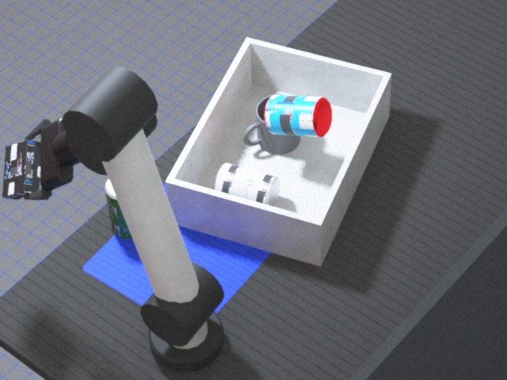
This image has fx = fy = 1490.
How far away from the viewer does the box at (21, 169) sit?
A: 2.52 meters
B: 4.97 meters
A

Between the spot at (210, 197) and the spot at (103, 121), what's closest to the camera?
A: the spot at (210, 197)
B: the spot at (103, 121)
B

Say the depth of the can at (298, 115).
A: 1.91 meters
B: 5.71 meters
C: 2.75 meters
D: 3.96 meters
C

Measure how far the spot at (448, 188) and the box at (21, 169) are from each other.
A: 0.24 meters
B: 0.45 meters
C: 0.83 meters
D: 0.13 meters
C

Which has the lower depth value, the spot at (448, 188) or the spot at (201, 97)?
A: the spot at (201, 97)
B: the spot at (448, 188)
B

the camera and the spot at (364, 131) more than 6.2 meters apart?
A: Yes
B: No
B

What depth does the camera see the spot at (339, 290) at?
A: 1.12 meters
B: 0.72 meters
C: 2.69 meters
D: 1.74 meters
C

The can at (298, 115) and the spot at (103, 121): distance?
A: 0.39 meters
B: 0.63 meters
B

